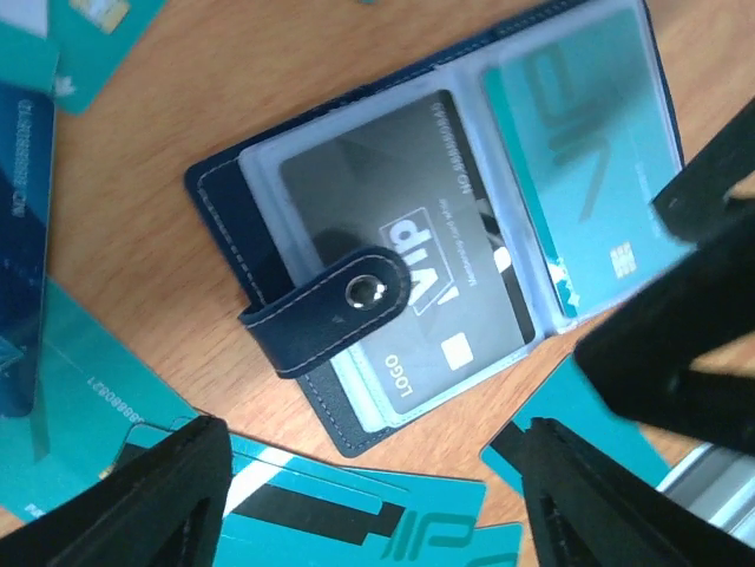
[request] Which way does the card holder near (229, 207) have to go in the picture to reach the blue card near (27, 112)? Up or down?
[reply] up
[request] In the picture, is the blue card near (27, 112) further left or further right than the teal card near (578, 105)?
[reply] left
[request] In the photo, do the fingertips sit to the right or to the left of the card holder near (229, 207)?
[reply] right
[request] Which direction, right or left, gets the dark grey card near (396, 183) over to the teal card near (578, 105)?
[reply] right
